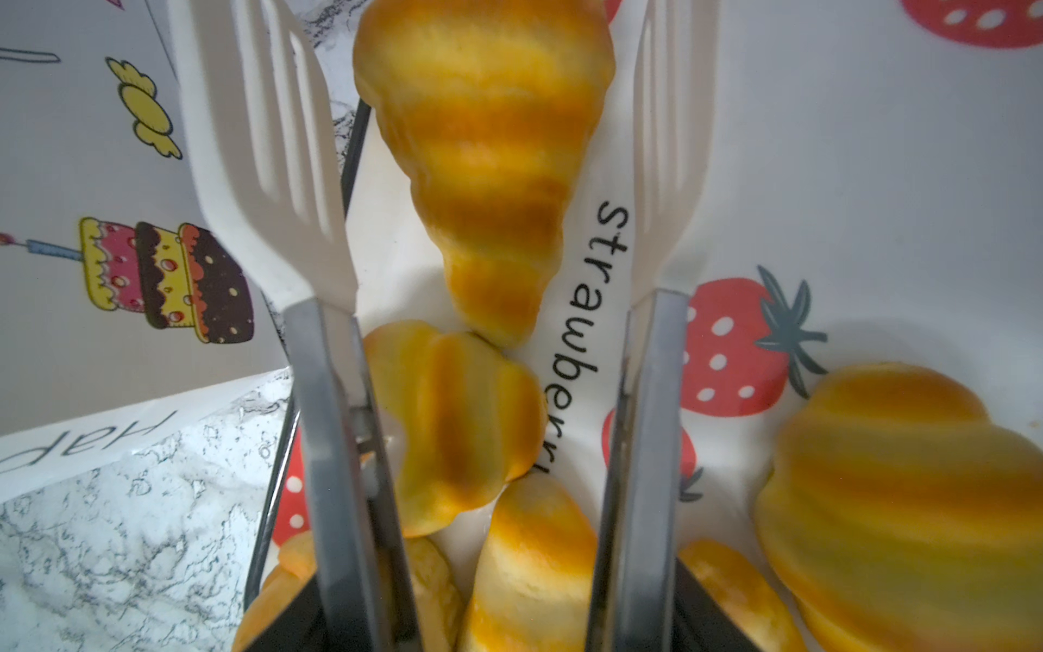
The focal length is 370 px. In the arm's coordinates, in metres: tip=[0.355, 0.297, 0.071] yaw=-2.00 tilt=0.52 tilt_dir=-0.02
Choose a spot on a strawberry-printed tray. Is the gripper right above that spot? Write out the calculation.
Strawberry-printed tray: at (846, 169)
Spot straight below the gripper: (523, 470)
Error right in the image ≈ 0.107 m
Error up in the image ≈ 0.094 m
Image right, in the arm's axes = (cos(yaw), sin(yaw)) = (cos(-2.00), sin(-2.00)) = (-0.416, -0.909)
Image up, in the arm's axes = (-sin(yaw), cos(yaw)) = (0.909, -0.416)
Move = error right × image right + error up × image up = 0.107 × (-0.416, -0.909) + 0.094 × (0.909, -0.416) = (0.041, -0.136) m
Goal = tip + move = (0.355, 0.297) + (0.041, -0.136) = (0.396, 0.161) m
Distance to move = √(0.041² + (-0.136)²) = 0.142 m
Lined up (within 0.02 m)? 0.142 ≥ 0.02, so no
